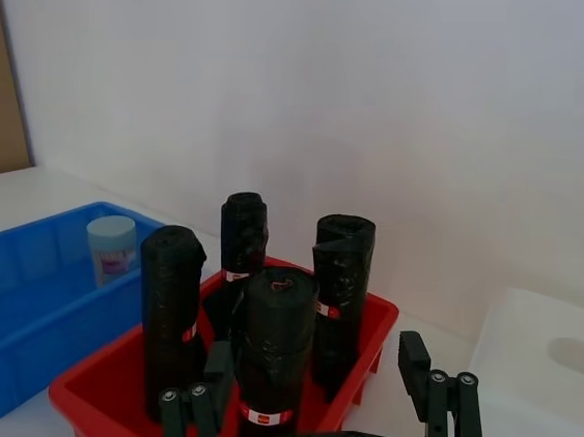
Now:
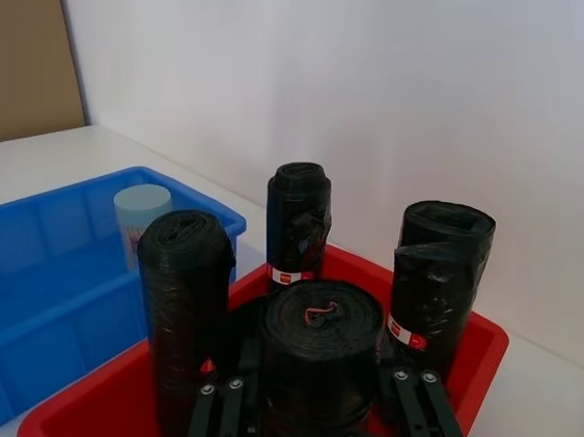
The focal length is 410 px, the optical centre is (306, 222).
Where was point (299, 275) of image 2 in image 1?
[246, 275]
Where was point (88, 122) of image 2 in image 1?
[33, 163]
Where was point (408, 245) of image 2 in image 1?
[321, 243]
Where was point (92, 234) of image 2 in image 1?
[59, 261]
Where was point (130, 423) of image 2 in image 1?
[122, 393]
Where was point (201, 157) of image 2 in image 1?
[151, 193]
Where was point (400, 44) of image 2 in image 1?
[314, 103]
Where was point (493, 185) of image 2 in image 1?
[386, 205]
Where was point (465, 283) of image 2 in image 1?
[359, 266]
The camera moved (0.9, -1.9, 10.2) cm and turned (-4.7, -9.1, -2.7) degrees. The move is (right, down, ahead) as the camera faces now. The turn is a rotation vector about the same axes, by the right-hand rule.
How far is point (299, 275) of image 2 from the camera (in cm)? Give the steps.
In image 1: (246, 275)
Lens distortion: small
Without the rotation = (246, 275) rotated by (4.7, 9.1, 2.7) degrees = (310, 239)
Shift in y = 239 - 275 = -36 px
Pixels from centre = 239 - 222 = 17 px
Depth = (focal length * move down - pixels from centre * move ahead) / shift = (410 * (-1.9) - 17 * 10.2) / (-36) = (-779 - 173.4) / (-36) = -952.4 / (-36) = 26.5 cm
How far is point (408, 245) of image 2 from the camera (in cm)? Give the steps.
In image 1: (321, 243)
Lens distortion: small
Without the rotation = (321, 243) rotated by (4.7, 9.1, 2.7) degrees = (387, 212)
Shift in y = 212 - 245 = -33 px
Pixels from centre = 212 - 222 = -10 px
Depth = (focal length * move down - pixels from centre * move ahead) / shift = (410 * (-1.9) - (-10) * 10.2) / (-33) = (-779 - (-102)) / (-33) = -677 / (-33) = 20.5 cm
